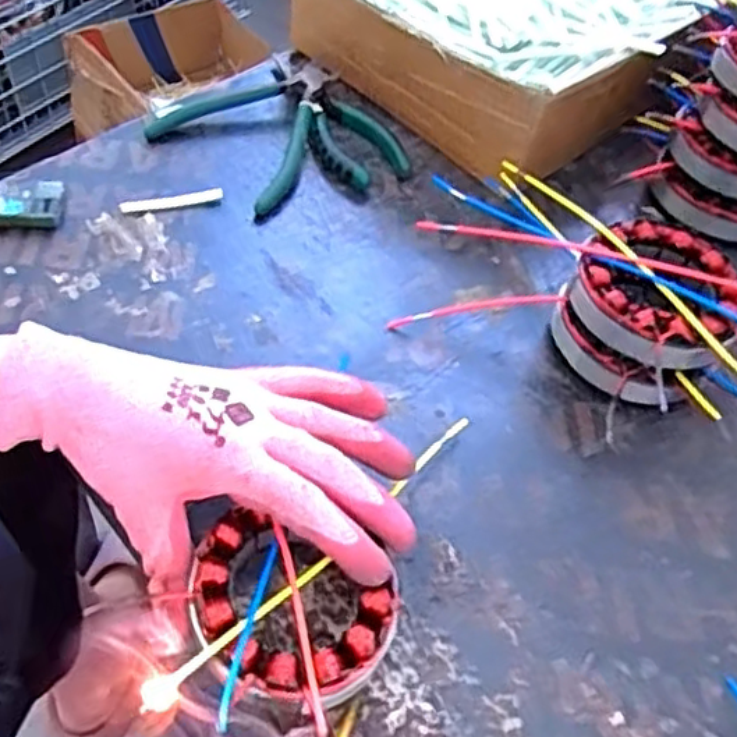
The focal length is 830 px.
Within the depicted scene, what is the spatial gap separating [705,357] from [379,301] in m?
0.177

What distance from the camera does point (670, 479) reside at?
18.34 inches

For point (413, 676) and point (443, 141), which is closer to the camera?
point (413, 676)

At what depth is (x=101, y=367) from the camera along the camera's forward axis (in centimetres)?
35.6

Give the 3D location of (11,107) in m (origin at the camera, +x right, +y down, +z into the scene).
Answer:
(-0.536, -0.390, 1.156)

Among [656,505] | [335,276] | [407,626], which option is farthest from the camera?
[335,276]

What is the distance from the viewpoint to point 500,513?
44.1 cm

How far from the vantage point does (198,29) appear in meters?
1.199

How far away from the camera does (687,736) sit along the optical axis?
15.45 inches

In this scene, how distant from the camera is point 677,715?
1.300 feet

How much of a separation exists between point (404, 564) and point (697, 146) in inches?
12.87

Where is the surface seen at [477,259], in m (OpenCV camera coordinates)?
(0.068, -0.072, 0.541)

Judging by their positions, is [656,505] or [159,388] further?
[656,505]

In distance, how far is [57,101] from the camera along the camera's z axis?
1.201 m

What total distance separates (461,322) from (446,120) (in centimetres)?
15.6

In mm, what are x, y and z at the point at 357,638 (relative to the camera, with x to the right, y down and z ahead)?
(-7, 107, 363)

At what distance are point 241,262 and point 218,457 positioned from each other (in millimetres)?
191

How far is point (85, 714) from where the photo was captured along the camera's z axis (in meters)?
0.709

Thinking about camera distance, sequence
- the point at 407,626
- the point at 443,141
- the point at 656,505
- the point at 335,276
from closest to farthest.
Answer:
the point at 407,626 → the point at 656,505 → the point at 335,276 → the point at 443,141

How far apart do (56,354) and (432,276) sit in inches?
9.99

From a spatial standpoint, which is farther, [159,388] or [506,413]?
[506,413]

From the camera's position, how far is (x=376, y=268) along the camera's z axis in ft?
1.713

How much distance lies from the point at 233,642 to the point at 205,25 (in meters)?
1.079
